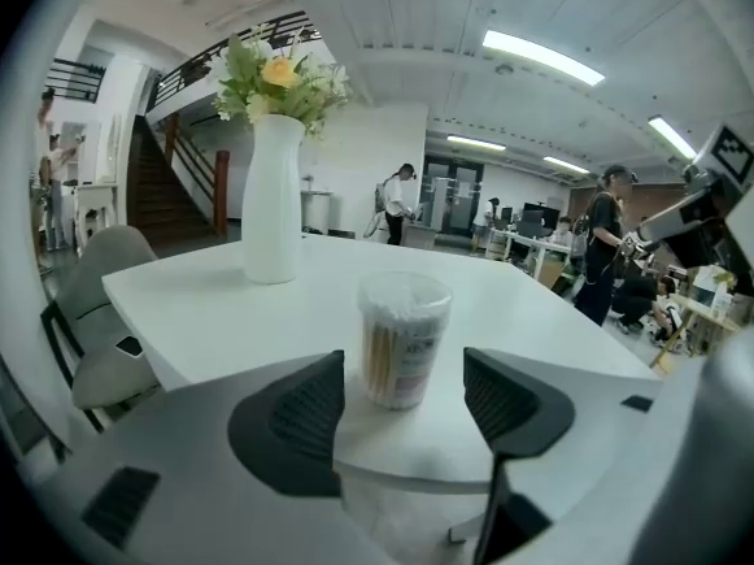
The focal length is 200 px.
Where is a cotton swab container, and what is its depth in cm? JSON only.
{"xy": [405, 339], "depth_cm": 9.3}
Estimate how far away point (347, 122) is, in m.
3.026
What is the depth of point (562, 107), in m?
2.048
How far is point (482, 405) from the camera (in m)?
0.067
